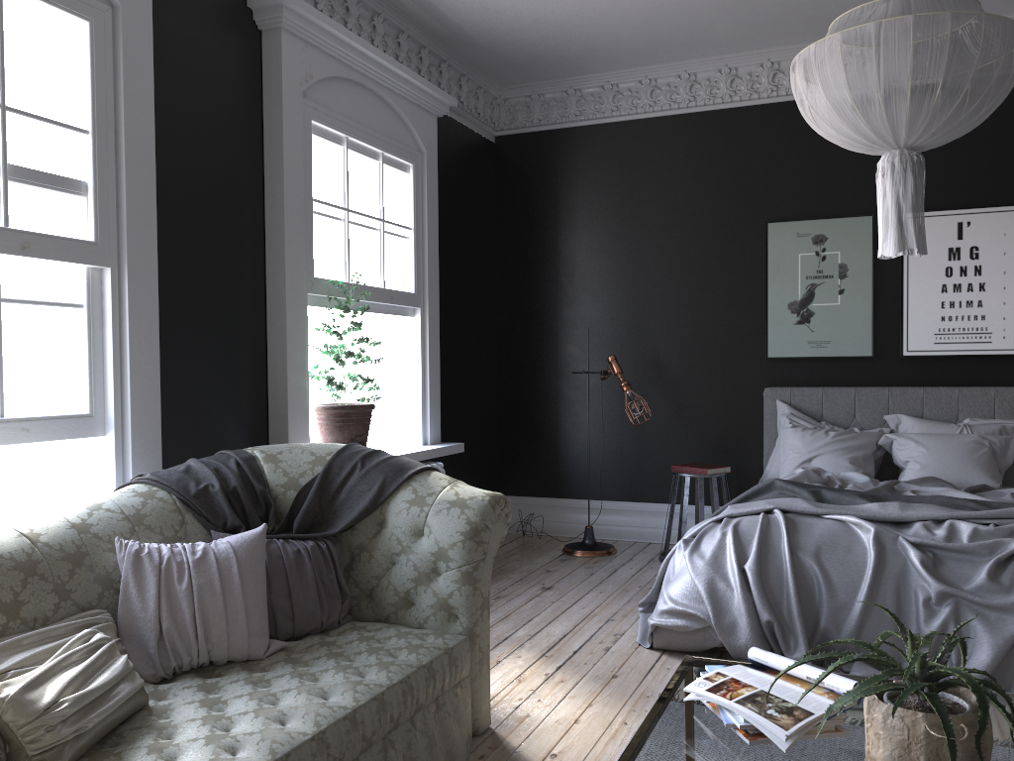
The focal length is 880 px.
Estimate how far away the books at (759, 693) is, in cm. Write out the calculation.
Endpoints: (685, 690), (854, 681)
Physical size: about 41.2 cm
Size in pixels = sqrt((854 - 685)^2 + (690 - 681)^2) = 169 px
Depth = focal length * physical size / size in pixels = 880 * 41.2 / 169 = 214.5 cm
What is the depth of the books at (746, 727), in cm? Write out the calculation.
Endpoints: (707, 708), (839, 721)
Physical size: about 33.7 cm
Size in pixels = sqrt((839 - 707)^2 + (721 - 708)^2) = 133 px
Depth = focal length * physical size / size in pixels = 880 * 33.7 / 133 = 223.0 cm
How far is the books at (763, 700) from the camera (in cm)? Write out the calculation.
Endpoints: (706, 674), (800, 721)
Physical size: about 26.6 cm
Size in pixels = sqrt((800 - 706)^2 + (721 - 674)^2) = 105 px
Depth = focal length * physical size / size in pixels = 880 * 26.6 / 105 = 222.9 cm
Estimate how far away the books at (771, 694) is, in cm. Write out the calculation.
Endpoints: (689, 684), (832, 715)
Physical size: about 37.1 cm
Size in pixels = sqrt((832 - 689)^2 + (715 - 684)^2) = 146 px
Depth = focal length * physical size / size in pixels = 880 * 37.1 / 146 = 223.6 cm
